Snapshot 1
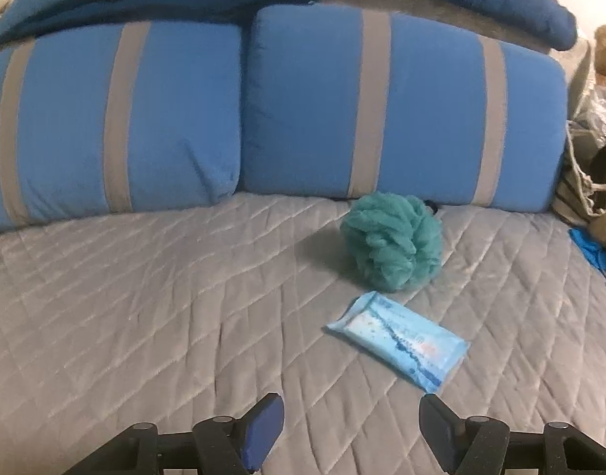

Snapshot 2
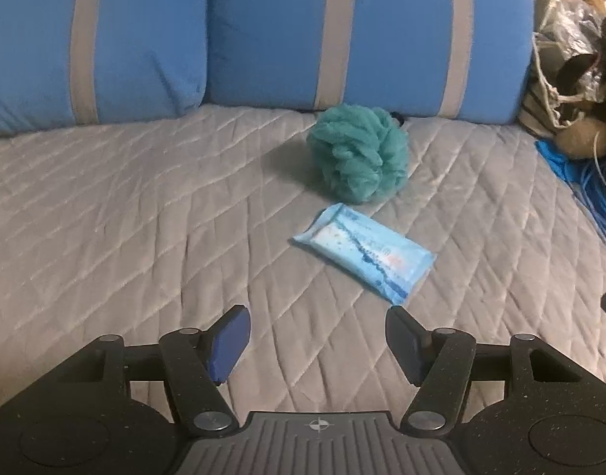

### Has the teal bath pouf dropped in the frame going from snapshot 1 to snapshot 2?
no

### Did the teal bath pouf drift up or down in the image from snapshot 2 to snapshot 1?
down

